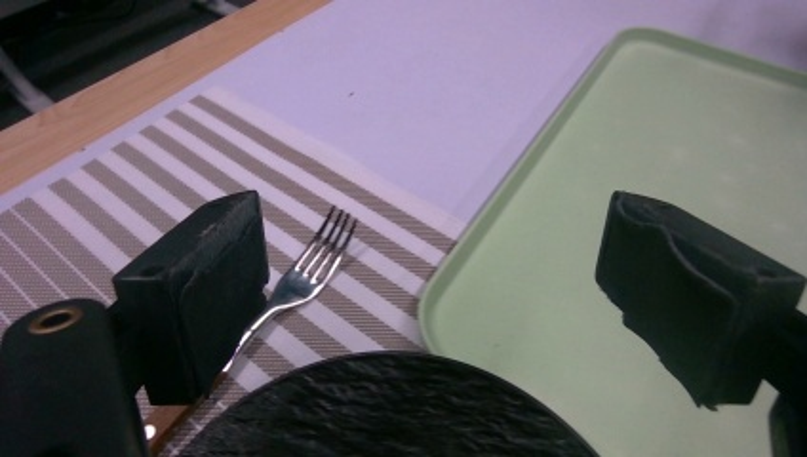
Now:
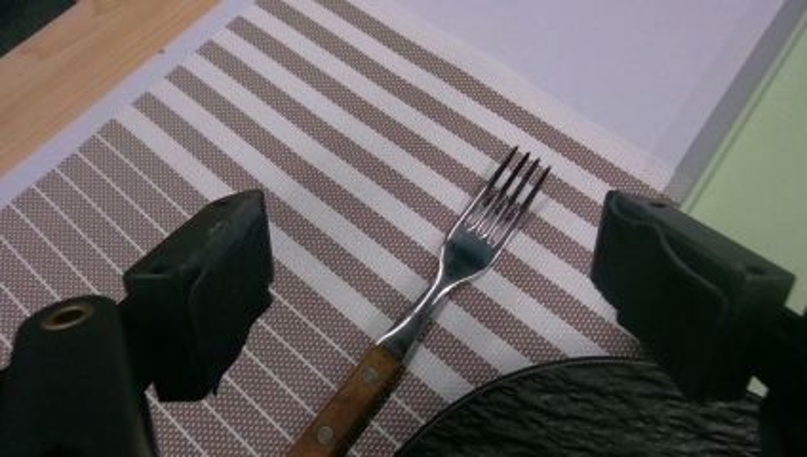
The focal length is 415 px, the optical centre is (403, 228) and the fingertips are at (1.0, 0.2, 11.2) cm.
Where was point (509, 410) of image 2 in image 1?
[298, 397]
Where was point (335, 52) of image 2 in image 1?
[221, 149]
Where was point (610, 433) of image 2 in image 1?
[381, 414]
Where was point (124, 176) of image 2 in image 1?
[28, 241]
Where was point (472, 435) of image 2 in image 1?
[266, 418]
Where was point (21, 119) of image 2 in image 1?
out of view
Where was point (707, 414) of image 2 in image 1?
[455, 392]
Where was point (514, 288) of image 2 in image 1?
[332, 314]
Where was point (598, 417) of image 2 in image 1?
[373, 401]
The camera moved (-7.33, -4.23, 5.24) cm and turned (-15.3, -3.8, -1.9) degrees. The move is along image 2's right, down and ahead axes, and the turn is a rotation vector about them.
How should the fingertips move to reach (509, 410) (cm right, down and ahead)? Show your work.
Same point in image 1: (298, 397)
Lens distortion: small
Corrected for the turn = (298, 397) rotated by (15.3, 3.8, 1.9) degrees = (330, 274)
Parallax in x = 330 - 509 = -179 px
Pixels from centre = 330 - 403 = -73 px
Depth = (focal length * move right - pixels from centre * move ahead) / parallax = (415 * (-7.33) - (-73) * 5.24) / (-179) = (-3041.95 - (-382.52)) / (-179) = -2659.43 / (-179) = 14.9 cm
Right of the camera = (x - centre x) * depth / focal length = (509 - 403) * 14.9 / 415 = 3.8 cm
Down from the camera = (y - centre y) * depth / focal length = (410 - 228) * 14.9 / 415 = 6.5 cm
Offset = (right, down, depth) - fingertips = (3.8, 6.5, 14.9) - (1.0, 0.2, 11.2) = (2.8, 6.3, 3.7) cm
Is that point where the fingertips would close? no
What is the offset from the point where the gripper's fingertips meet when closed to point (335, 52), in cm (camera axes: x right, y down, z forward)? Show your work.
Same point in image 1: (221, 149)
Lens distortion: small
Corrected for the turn = (221, 149) rotated by (15.3, 3.8, 1.9) degrees = (243, 23)
Parallax in x = 243 - 335 = -92 px
Pixels from centre = 243 - 403 = -160 px
Depth = (focal length * move right - pixels from centre * move ahead) / parallax = (415 * (-7.33) - (-160) * 5.24) / (-92) = (-3041.95 - (-838.4)) / (-92) = -2203.55 / (-92) = 24.0 cm
Right of the camera = (x - centre x) * depth / focal length = (335 - 403) * 24.0 / 415 = -3.9 cm
Down from the camera = (y - centre y) * depth / focal length = (52 - 228) * 24.0 / 415 = -10.2 cm
Offset = (right, down, depth) - fingertips = (-3.9, -10.2, 24.0) - (1.0, 0.2, 11.2) = (-4.9, -10.4, 12.8) cm
Is that point where the fingertips would close? no
